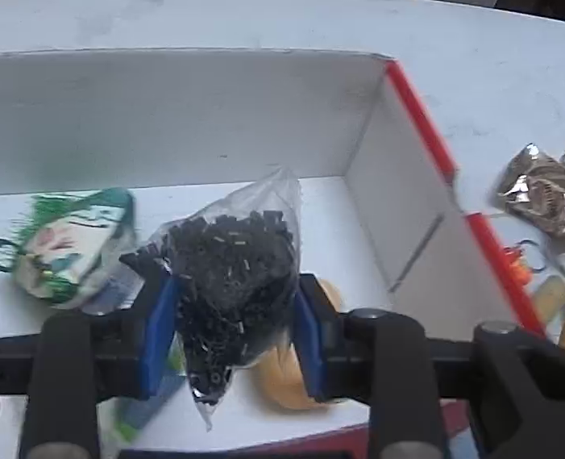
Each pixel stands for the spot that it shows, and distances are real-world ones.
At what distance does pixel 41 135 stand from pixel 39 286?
3.95 inches

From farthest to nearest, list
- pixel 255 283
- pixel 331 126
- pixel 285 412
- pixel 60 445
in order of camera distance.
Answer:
pixel 331 126 → pixel 285 412 → pixel 255 283 → pixel 60 445

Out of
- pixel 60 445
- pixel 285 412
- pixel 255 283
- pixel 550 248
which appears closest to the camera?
pixel 60 445

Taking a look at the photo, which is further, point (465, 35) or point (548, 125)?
point (465, 35)

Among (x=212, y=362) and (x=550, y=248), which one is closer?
(x=212, y=362)

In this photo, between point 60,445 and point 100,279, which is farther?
point 100,279

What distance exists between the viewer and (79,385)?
78 millimetres

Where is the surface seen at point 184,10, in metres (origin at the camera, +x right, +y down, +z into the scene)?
(-0.088, -0.197, 0.516)

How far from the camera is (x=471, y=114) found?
1.699 ft

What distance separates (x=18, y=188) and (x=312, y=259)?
7.41 inches

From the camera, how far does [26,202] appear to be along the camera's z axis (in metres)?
0.350

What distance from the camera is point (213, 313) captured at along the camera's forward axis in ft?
0.466

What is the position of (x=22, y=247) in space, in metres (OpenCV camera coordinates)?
(-0.130, 0.012, 0.284)

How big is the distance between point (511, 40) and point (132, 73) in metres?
0.486

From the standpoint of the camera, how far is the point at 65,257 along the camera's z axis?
272 millimetres

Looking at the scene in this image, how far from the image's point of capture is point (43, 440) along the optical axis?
65 millimetres

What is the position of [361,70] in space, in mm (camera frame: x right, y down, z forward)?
(48, -94, 349)

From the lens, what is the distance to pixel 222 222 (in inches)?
6.05

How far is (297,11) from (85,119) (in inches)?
11.88

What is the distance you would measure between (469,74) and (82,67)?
395 millimetres

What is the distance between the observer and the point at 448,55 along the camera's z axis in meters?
0.570

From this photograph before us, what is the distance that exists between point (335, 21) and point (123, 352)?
51.7cm

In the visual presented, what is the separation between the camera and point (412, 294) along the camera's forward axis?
34.8 cm
